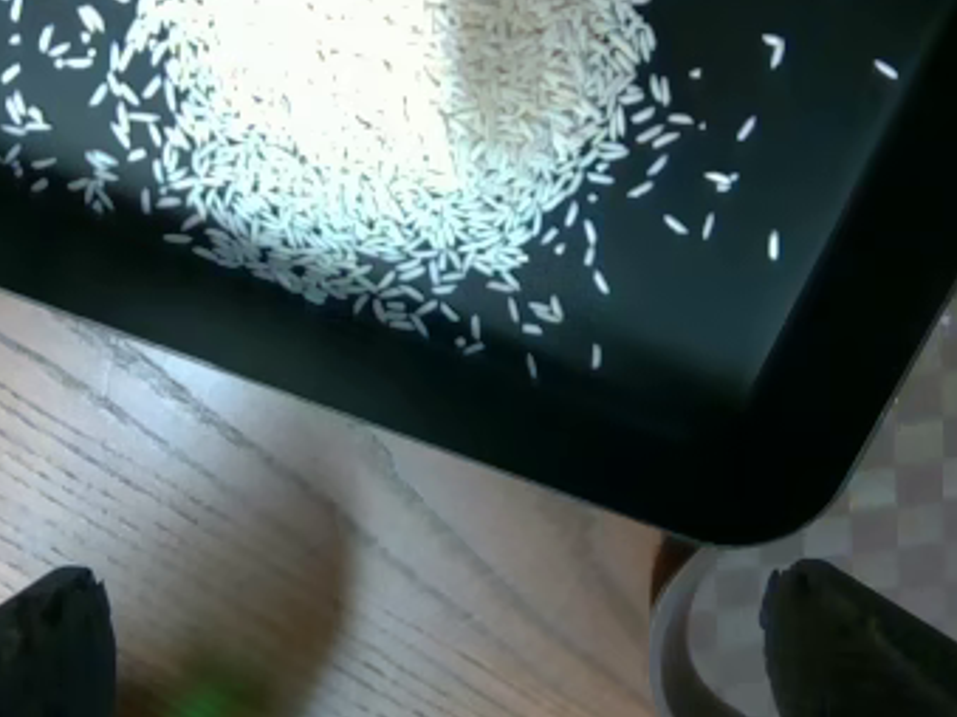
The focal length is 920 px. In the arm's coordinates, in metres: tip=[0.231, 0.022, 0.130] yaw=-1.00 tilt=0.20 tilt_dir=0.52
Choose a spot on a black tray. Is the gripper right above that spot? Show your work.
Black tray: pixel (709, 433)
Where the gripper would land: (421, 286)
Gap right in the image ≈ 0.076 m
Gap up in the image ≈ -0.038 m
Image right, in the arm's axes = (cos(yaw), sin(yaw)) = (cos(-1.00), sin(-1.00)) = (0.540, -0.841)
Image up, in the arm's axes = (-sin(yaw), cos(yaw)) = (0.841, 0.540)
Move = gap right × image right + gap up × image up = 0.076 × (0.540, -0.841) + (-0.038) × (0.841, 0.540) = (0.009, -0.084) m
Goal = tip + move = (0.231, 0.022) + (0.009, -0.084) = (0.240, -0.062) m
Distance to move = √(0.009² + (-0.084)²) = 0.084 m
Lined up (within 0.02 m)? 0.084 ≥ 0.02, so no
